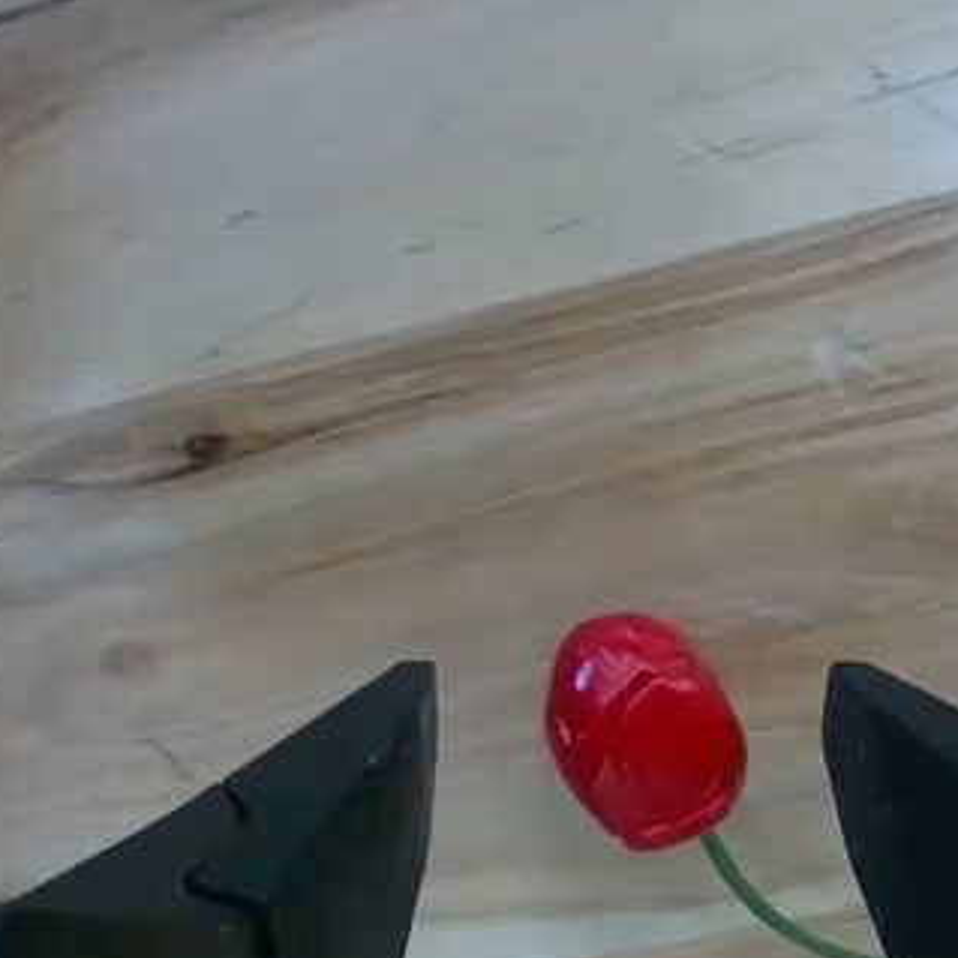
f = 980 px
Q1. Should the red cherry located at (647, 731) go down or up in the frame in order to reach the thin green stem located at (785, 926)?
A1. Down

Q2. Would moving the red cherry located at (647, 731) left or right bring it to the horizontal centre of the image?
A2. Left

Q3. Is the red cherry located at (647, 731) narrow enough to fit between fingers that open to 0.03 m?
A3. Yep

